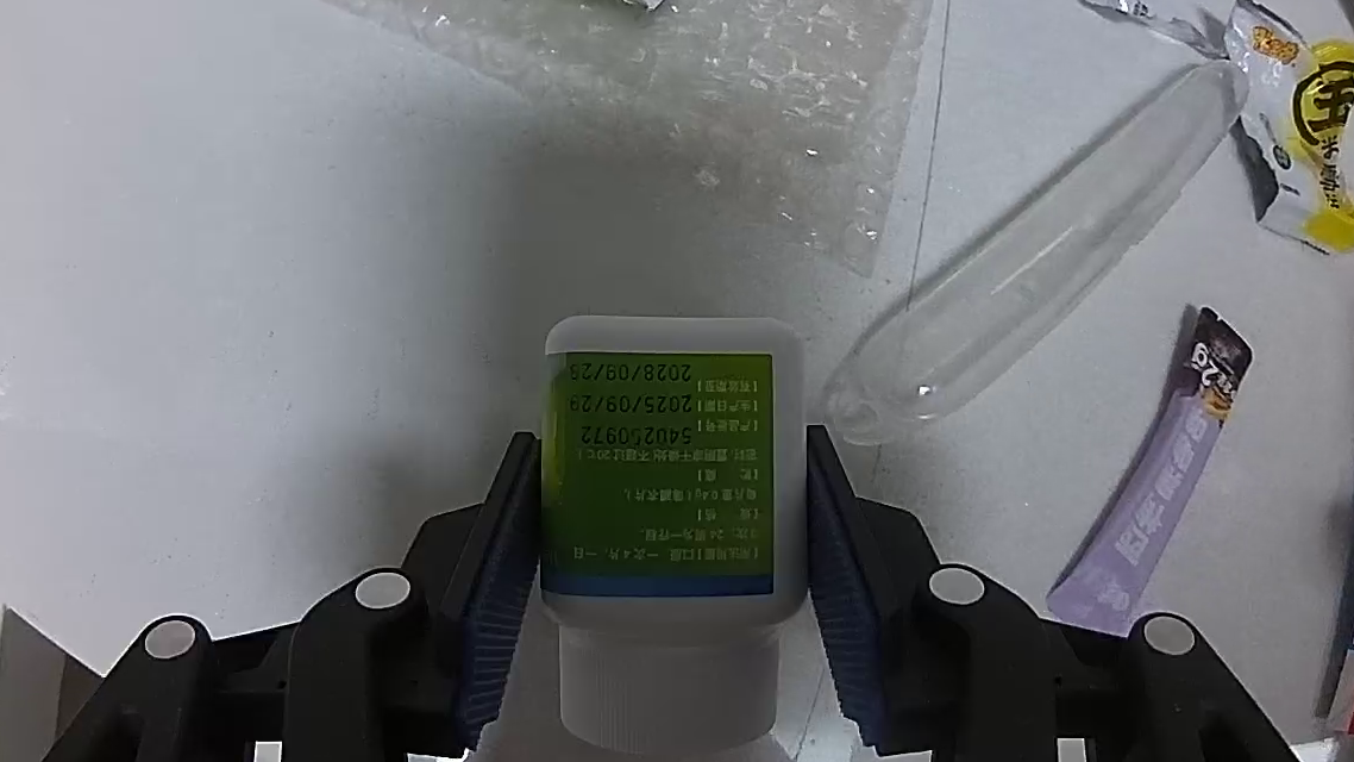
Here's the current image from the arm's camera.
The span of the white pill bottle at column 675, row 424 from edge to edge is 3.7 centimeters.
